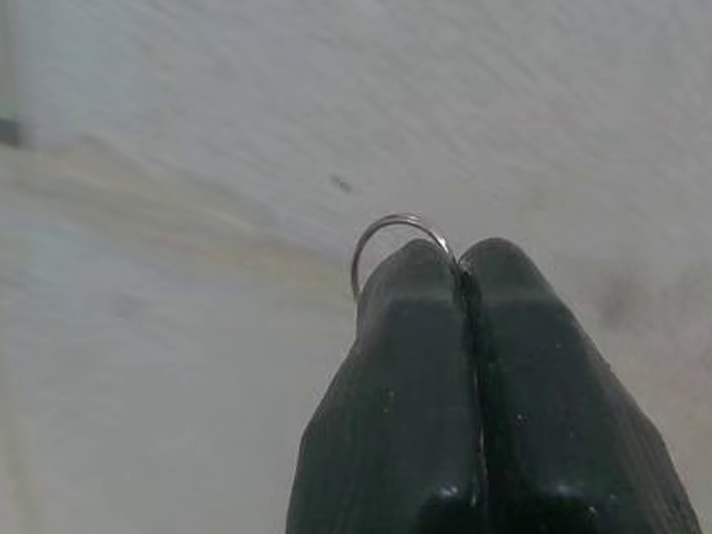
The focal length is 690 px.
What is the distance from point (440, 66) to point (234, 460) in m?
0.163

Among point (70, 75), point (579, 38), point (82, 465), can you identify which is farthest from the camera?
point (82, 465)

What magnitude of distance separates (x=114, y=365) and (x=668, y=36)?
203mm

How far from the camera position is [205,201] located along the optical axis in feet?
0.647

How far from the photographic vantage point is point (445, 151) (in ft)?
0.542

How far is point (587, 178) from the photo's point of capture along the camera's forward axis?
15.7cm

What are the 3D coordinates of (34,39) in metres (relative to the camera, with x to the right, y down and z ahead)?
(-0.086, -0.061, 0.184)

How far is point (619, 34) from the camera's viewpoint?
0.452 ft

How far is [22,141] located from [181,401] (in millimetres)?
100

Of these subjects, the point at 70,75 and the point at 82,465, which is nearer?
the point at 70,75

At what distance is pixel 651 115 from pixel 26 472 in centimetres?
28.0

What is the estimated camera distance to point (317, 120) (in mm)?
172

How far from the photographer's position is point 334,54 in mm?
161

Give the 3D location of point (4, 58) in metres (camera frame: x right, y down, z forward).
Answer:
(-0.097, -0.058, 0.190)

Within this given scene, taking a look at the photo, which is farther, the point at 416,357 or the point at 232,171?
the point at 232,171

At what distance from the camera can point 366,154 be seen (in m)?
0.173

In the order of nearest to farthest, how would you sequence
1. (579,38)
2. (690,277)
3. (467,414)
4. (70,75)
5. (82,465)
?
1. (467,414)
2. (579,38)
3. (690,277)
4. (70,75)
5. (82,465)

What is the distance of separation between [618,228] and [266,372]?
12.0cm

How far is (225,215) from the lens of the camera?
0.197 meters

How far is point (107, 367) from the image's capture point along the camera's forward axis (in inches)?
9.73

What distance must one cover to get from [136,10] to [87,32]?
17 mm

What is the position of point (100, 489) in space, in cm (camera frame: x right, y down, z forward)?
(-10.3, 8.9, 28.6)
